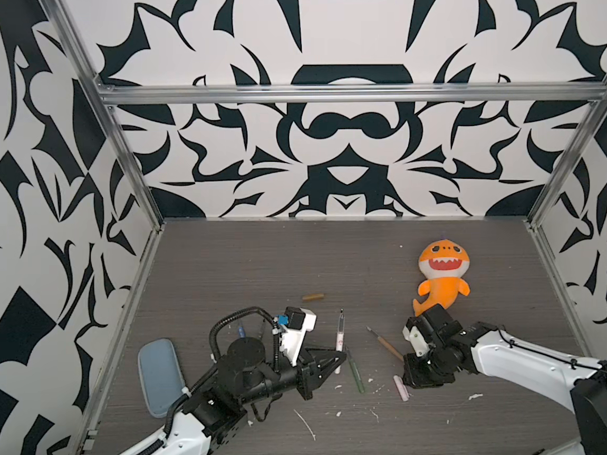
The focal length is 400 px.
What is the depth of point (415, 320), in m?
0.77
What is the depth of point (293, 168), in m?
1.17
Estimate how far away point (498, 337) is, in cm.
62.7
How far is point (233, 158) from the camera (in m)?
1.13
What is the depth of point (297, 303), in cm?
104.8
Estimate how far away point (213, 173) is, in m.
1.16
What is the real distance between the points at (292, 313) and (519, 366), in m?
0.35
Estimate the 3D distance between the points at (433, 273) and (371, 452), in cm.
46.2
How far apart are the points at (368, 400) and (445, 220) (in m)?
0.64
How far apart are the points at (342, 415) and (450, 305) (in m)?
0.39
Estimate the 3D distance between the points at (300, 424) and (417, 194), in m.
0.76
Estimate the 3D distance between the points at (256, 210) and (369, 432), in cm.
74.2
